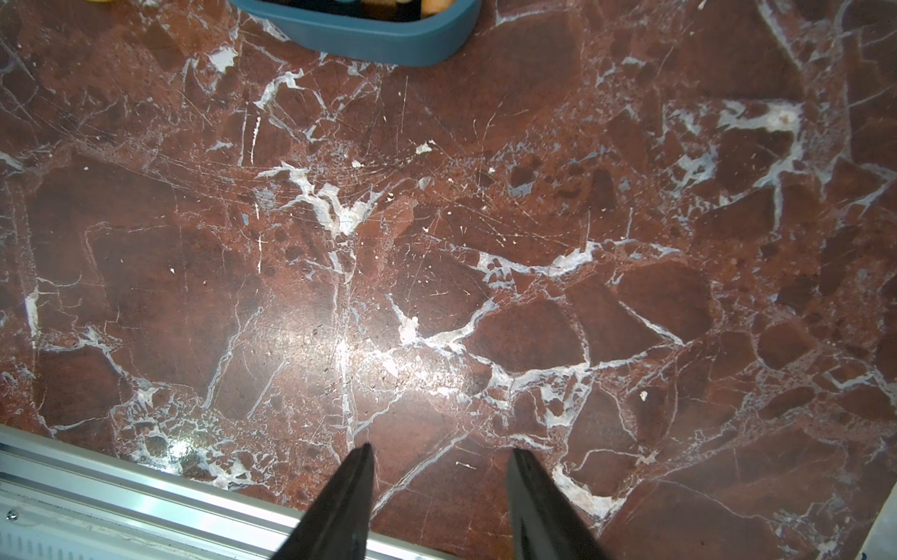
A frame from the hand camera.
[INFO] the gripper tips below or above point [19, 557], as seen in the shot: above
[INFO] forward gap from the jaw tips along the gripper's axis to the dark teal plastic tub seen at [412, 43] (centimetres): 14.0
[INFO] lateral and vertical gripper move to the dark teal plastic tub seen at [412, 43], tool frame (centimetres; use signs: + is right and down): [-1.5, -11.9]
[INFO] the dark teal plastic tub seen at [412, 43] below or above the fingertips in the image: above
